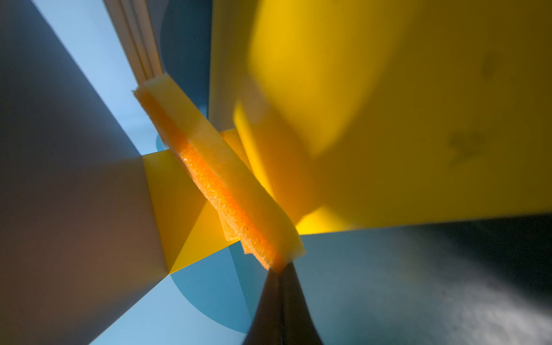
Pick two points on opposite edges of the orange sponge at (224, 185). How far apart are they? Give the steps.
Physical size ≈ 12.0 cm
Edges: (141, 85), (287, 262)
Size in pixels = sqrt((287 - 141)^2 + (262 - 85)^2) = 229 px
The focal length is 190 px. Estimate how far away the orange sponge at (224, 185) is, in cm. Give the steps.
Depth = focal length * physical size / size in pixels = 190 * 12.0 / 229 = 10.0 cm
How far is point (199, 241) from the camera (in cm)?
33.7
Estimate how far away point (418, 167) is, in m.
0.057
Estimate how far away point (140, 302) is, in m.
0.596
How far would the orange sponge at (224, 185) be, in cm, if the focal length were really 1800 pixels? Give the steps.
Depth = focal length * physical size / size in pixels = 1800 * 12.0 / 229 = 94.3 cm
